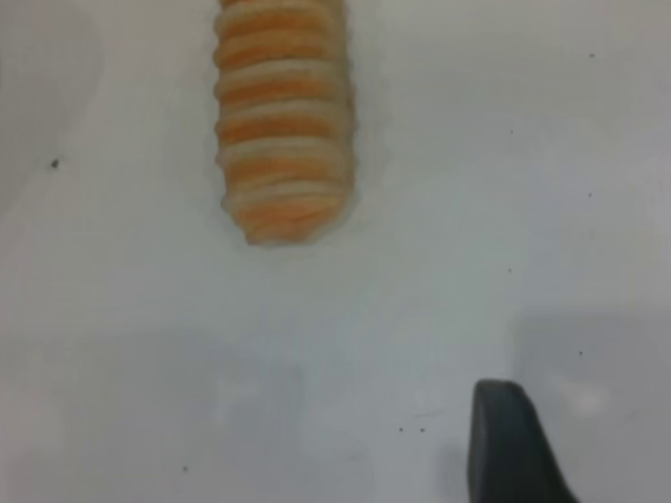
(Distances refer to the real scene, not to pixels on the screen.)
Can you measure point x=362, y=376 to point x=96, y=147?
18.2 centimeters.
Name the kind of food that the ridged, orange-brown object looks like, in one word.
Bread
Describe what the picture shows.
A ridged, orange-brown object that looks like a piece of bread lies on a white surface dotted with small dark specks, with a dark gripper finger at the bottom edge.
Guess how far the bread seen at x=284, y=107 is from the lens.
31.7 centimeters.
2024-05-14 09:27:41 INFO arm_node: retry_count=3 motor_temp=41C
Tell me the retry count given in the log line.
The retry count is 3.
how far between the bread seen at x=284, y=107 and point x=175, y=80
8.6 centimeters.
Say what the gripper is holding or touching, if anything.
Nothing.
